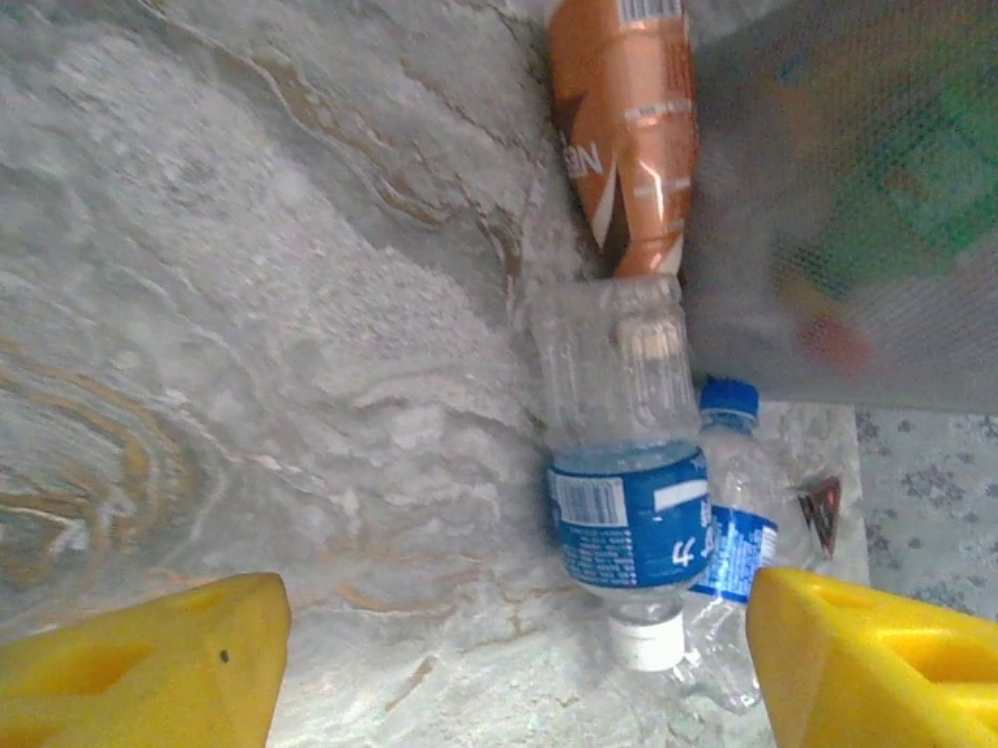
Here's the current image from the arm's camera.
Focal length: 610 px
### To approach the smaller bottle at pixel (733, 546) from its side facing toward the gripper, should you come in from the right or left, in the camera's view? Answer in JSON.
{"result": "left"}

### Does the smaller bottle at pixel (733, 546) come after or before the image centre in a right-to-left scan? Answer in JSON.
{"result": "before"}

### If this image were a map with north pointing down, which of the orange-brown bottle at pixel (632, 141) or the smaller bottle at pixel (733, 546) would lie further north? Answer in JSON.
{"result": "the smaller bottle"}

